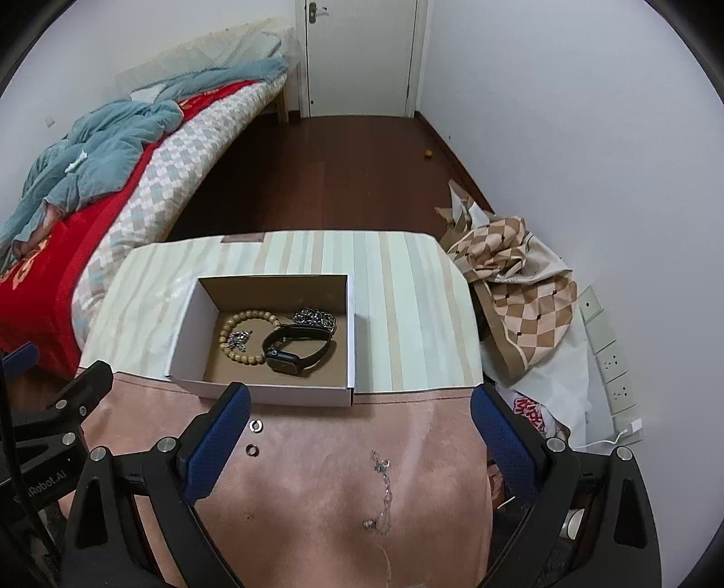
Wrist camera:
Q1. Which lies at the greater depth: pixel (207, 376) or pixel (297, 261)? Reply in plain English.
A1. Pixel (297, 261) sits farther back.

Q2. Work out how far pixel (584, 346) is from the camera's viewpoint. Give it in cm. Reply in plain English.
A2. It's about 57.1cm away.

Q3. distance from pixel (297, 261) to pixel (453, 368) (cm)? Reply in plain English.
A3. Just about 24.8cm.

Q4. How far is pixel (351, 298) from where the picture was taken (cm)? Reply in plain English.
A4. Close to 26.2cm.

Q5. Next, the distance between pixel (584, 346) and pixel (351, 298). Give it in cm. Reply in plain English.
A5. Estimated: 69.8cm.

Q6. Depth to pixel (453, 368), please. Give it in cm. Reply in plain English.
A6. Maybe 30.0cm.

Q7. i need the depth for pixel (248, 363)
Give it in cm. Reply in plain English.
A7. Maybe 29.2cm.

